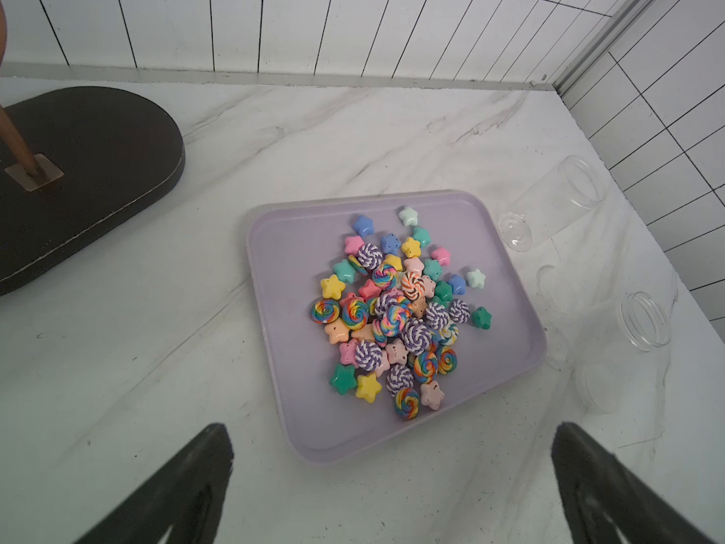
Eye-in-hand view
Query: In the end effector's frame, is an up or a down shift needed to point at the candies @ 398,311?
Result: Down.
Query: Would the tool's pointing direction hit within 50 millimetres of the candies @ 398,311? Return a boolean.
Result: False
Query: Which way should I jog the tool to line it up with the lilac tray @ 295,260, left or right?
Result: Left.
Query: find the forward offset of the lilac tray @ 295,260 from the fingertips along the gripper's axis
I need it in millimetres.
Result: 215 millimetres.
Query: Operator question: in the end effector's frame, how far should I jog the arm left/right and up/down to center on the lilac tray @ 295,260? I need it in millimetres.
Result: Left: 85 millimetres, then down: 62 millimetres.
